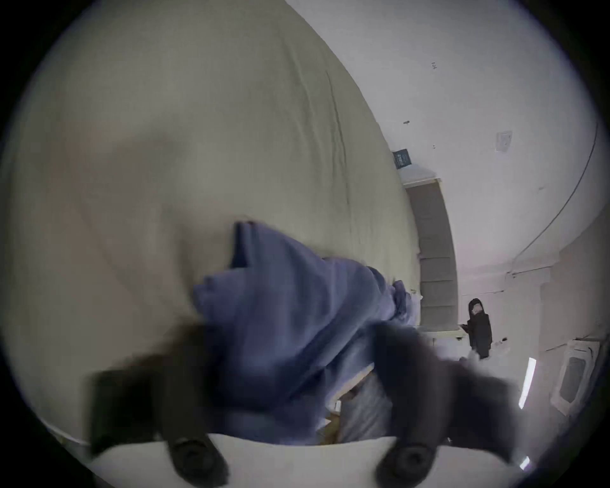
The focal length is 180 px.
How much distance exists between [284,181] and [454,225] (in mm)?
2204

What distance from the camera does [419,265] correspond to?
40.19 inches

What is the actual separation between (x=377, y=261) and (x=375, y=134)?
0.578 meters

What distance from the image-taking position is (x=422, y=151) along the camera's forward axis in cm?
100.1

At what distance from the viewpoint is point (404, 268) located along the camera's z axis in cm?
66.0

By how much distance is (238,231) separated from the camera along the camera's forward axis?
11.4 cm

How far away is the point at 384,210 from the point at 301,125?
14.14 inches

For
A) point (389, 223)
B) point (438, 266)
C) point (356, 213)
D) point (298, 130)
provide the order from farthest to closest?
point (438, 266)
point (389, 223)
point (356, 213)
point (298, 130)

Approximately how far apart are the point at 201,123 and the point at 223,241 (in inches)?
3.31

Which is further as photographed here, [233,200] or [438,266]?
[438,266]

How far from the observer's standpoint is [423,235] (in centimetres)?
109.2

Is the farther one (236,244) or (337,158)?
(337,158)

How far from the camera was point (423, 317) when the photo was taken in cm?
91.4

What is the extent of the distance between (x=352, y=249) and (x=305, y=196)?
0.118 metres

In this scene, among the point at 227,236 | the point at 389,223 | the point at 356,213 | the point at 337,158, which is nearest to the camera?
the point at 227,236

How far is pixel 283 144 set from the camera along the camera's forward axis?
0.514ft

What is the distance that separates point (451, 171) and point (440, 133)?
42.5 centimetres

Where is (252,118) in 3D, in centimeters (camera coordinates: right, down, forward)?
(-4.5, -10.8, 12.6)

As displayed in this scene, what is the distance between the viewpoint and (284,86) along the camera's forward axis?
0.540 ft

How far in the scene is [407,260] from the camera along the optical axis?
2.407ft

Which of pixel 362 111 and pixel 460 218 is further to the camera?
pixel 460 218

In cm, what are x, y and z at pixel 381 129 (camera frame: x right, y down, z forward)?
(48.7, -74.1, 93.3)

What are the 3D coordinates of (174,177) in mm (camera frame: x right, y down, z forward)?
(-74, -38, 79)
